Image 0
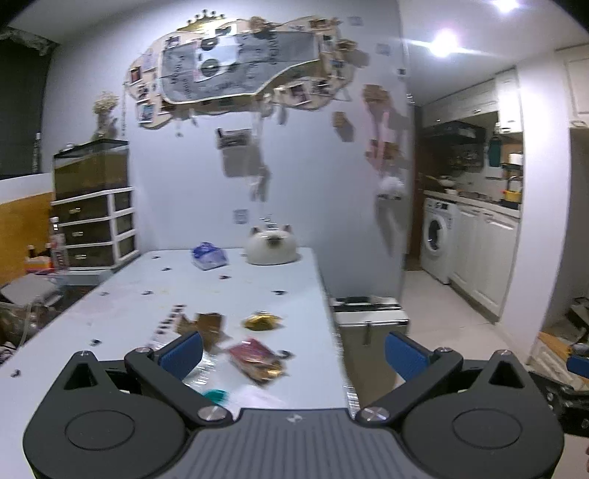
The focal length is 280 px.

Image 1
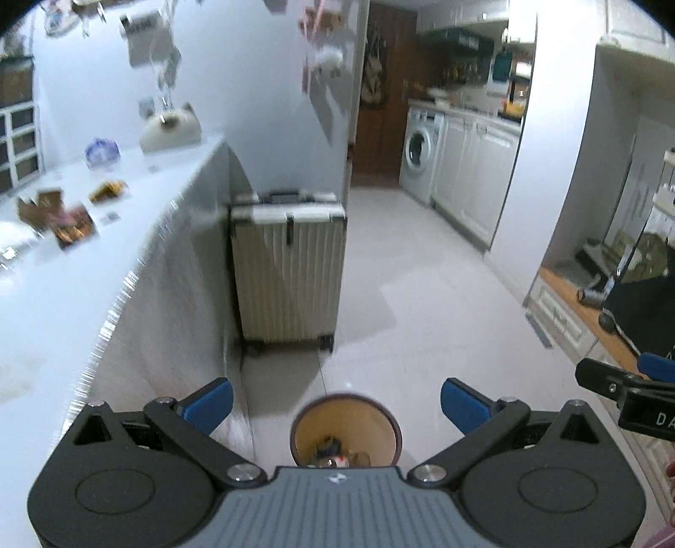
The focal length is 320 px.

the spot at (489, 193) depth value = 173 cm
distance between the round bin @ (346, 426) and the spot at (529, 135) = 167 cm
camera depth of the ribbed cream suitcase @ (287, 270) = 94 cm
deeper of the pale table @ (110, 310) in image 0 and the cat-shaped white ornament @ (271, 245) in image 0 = the cat-shaped white ornament
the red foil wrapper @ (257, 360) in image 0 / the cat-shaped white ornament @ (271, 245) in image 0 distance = 52 cm
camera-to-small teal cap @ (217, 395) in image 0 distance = 32 cm
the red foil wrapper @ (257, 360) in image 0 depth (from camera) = 39 cm
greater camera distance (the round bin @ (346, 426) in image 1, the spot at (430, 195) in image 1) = the spot at (430, 195) in image 1
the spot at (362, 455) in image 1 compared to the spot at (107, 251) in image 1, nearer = the spot at (107, 251) in image 1
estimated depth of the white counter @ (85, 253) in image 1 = 25 cm
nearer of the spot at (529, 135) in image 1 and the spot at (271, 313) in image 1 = the spot at (271, 313) in image 1
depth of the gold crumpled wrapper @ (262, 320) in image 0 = 52 cm
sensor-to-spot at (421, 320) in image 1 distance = 138 cm
